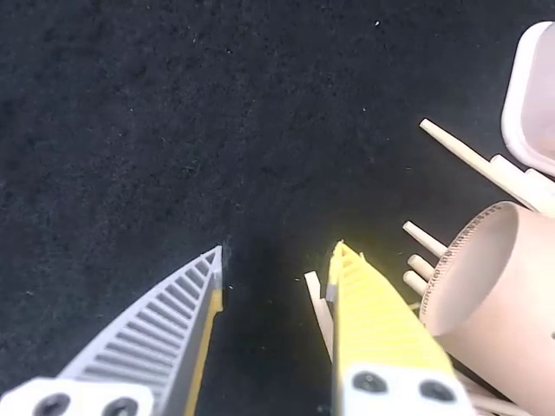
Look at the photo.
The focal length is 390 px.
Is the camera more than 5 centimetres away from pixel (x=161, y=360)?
Yes.

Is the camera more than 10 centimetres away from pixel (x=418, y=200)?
Yes.

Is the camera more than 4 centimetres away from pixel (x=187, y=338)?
Yes.

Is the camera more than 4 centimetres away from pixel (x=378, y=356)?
Yes.

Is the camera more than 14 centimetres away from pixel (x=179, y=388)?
No.

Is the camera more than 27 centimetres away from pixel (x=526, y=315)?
No.

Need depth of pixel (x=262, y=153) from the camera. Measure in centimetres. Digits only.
16.1

